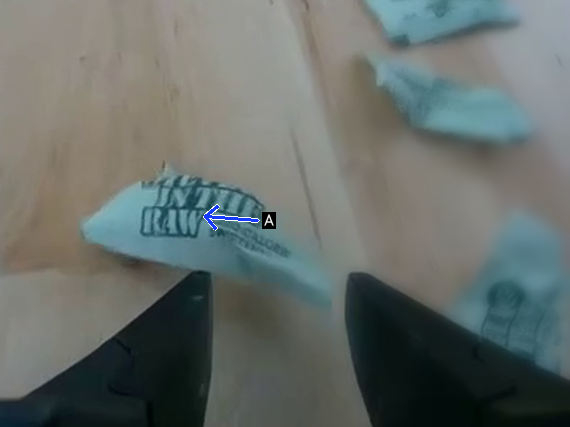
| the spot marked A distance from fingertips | 2 cm. |
